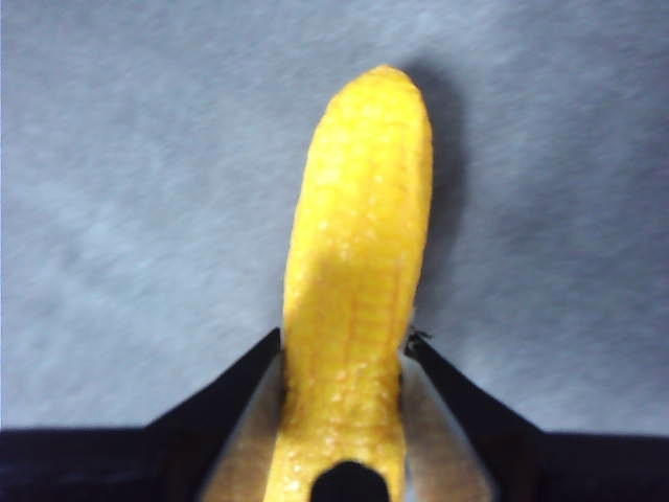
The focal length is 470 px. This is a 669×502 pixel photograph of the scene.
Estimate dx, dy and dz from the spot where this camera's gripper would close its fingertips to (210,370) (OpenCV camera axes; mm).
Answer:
(-45, 15, 27)

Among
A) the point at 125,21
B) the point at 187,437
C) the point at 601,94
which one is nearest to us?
the point at 187,437

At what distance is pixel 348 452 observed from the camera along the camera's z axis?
10.8cm

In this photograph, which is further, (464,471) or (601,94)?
(601,94)

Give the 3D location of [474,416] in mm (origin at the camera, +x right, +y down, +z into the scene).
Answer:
(24, 31, 86)

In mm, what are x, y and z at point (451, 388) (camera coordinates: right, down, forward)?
(22, 29, 97)

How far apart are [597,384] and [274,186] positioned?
112mm

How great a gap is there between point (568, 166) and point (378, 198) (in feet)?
0.20

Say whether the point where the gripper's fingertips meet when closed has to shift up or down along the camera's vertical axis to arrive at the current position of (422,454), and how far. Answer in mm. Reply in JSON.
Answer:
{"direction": "down", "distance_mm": 21}

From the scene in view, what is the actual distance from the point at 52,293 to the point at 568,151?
175 millimetres

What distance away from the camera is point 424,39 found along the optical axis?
135 millimetres

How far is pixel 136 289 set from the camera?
16.2 cm

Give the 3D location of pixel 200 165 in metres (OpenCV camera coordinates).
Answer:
(-0.046, -0.027, 0.152)

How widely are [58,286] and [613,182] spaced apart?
0.18m

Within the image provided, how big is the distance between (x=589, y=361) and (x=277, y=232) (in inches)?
3.94

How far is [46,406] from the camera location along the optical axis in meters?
0.17

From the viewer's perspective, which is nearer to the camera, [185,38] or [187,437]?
[187,437]

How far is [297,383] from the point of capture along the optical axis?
0.11 m

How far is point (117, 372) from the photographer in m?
0.17

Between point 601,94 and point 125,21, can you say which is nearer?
point 601,94

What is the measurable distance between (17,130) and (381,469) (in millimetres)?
162

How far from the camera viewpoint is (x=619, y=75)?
0.417 ft

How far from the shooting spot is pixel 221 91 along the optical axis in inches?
5.84

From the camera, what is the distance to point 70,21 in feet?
0.51

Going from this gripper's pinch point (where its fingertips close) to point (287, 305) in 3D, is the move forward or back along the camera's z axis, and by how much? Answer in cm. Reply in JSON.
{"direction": "back", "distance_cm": 1.8}

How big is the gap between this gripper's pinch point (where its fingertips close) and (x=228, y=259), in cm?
4.8

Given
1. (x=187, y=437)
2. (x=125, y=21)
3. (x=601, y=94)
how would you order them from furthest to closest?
1. (x=125, y=21)
2. (x=601, y=94)
3. (x=187, y=437)
